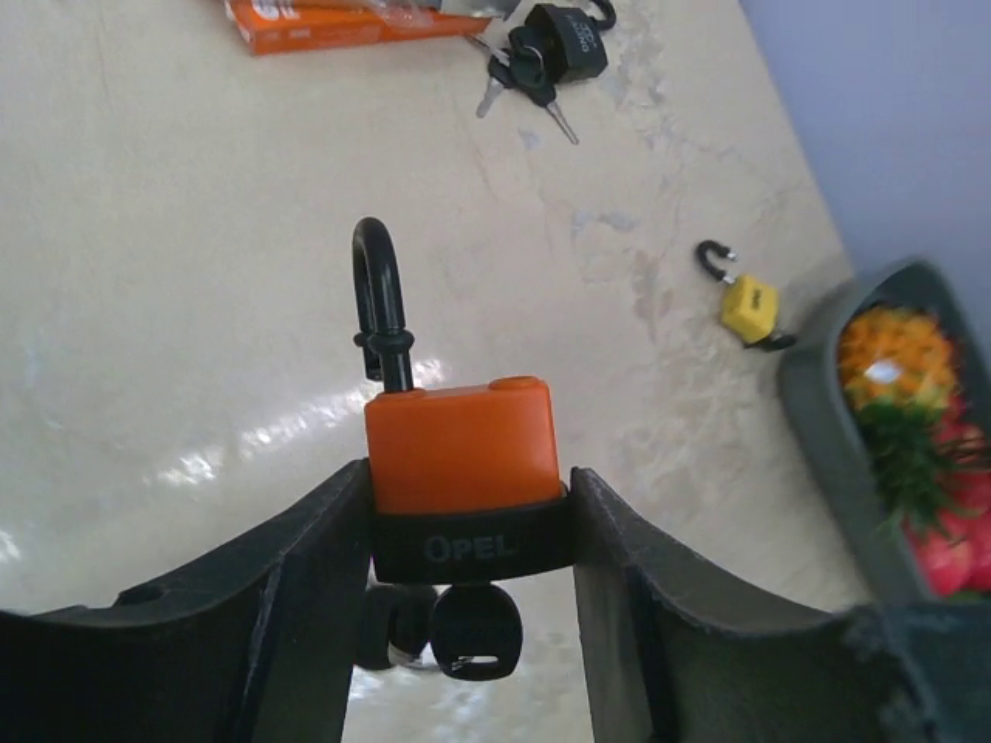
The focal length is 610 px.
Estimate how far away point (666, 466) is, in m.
0.447
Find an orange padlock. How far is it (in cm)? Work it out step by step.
Pixel: (462, 457)
Edge pixels: (365, 405), (549, 389)
Span in pixels = √((549 − 365)² + (405 − 389)²) = 185 px
Real span ≈ 4.0 cm
Distance = focal length × real span / span in pixels = 610 × 4.0 / 185 = 13.2 cm
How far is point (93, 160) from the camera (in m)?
0.301
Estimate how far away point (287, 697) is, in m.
0.083
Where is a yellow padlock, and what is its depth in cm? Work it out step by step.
Pixel: (748, 313)
Edge pixels: (722, 303), (768, 285)
Span in pixels = √((768 − 722)² + (303 − 285)²) = 49 px
Real span ≈ 4.1 cm
Distance = focal length × real span / span in pixels = 610 × 4.1 / 49 = 51.0 cm
